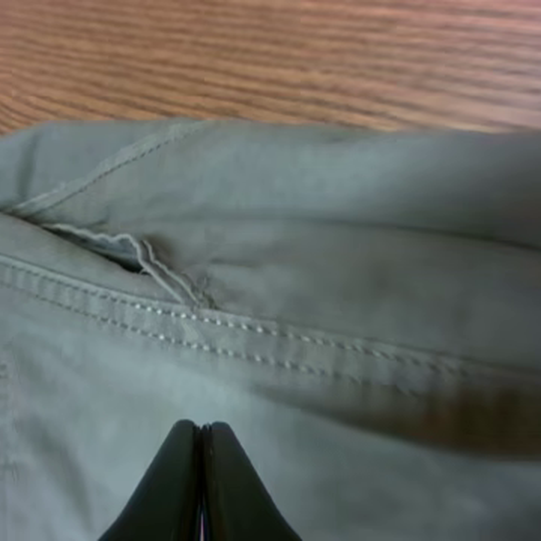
Along where the gripper points, the separation between its tips and the grey cloth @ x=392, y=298 is 0.025 metres.
The planar move that aligns the end effector with the grey cloth is 0.043 metres to the right and 0.020 metres up.
